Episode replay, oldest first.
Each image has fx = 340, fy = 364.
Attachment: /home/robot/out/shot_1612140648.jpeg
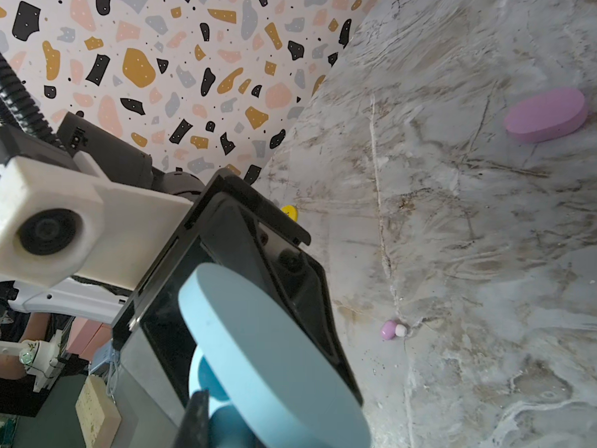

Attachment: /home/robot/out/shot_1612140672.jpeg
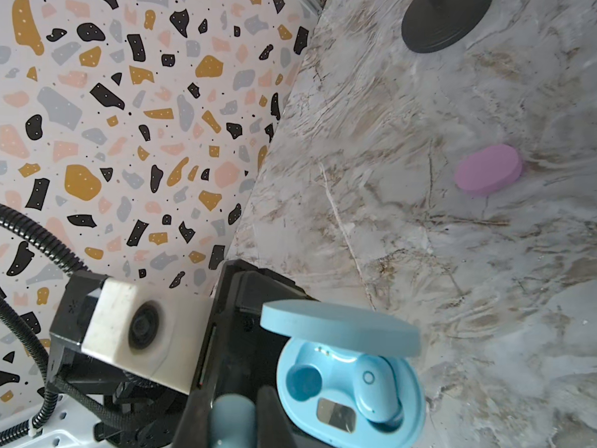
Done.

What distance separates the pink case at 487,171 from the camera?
It's 40.5cm away.

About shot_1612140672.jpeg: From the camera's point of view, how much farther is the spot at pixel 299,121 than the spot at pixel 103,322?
The spot at pixel 299,121 is farther by 54.4cm.

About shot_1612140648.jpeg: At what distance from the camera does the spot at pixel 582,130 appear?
About 37.5cm from the camera.

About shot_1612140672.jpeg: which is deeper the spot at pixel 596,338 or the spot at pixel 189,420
The spot at pixel 596,338 is more distant.

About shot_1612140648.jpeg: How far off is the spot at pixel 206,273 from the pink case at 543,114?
Roughly 40.0cm.

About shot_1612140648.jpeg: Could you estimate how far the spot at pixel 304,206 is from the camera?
Close to 58.6cm.

